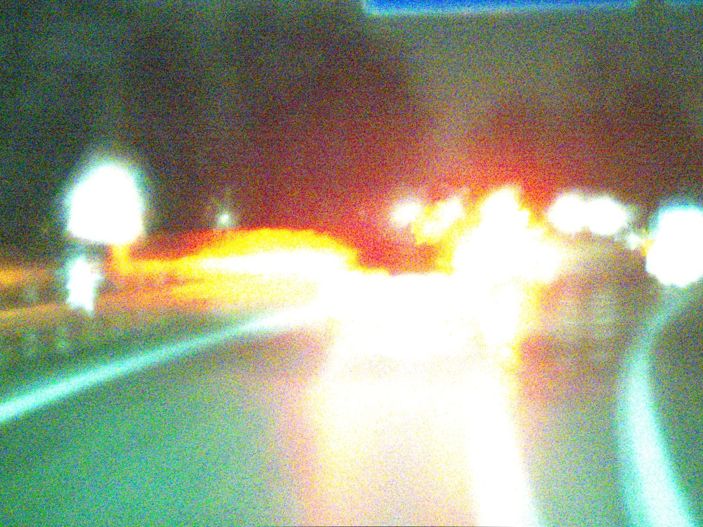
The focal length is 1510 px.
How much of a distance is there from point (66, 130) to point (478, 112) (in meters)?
9.97

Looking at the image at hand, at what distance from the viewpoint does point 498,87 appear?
24.8 metres

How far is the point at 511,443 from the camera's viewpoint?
37.2 ft

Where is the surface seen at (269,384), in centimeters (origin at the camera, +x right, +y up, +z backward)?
(-86, -125, -1575)

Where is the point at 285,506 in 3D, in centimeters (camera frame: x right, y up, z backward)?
(-38, -139, -865)

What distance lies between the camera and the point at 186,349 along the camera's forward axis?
20.3m

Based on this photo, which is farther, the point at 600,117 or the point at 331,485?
the point at 600,117

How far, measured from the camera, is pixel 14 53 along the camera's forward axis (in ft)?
98.2

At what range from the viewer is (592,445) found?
11.3 meters

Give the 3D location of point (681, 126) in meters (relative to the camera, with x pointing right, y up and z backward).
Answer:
(5.43, 2.23, -24.70)

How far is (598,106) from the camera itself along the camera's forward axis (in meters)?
24.7

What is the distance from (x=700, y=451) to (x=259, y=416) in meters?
3.79

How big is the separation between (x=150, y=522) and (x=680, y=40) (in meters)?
18.4

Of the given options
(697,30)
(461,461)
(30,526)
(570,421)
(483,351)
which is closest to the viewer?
(30,526)

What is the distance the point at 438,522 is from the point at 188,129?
17.4 m

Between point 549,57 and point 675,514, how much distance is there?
1680cm

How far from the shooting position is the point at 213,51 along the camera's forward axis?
30.1 metres

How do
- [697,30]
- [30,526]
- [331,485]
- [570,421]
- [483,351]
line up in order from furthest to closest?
[697,30], [483,351], [570,421], [331,485], [30,526]

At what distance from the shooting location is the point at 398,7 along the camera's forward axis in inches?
974

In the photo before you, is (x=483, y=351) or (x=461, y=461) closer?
(x=461, y=461)

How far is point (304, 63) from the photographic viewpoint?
24.7 m

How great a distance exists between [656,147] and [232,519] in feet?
58.6
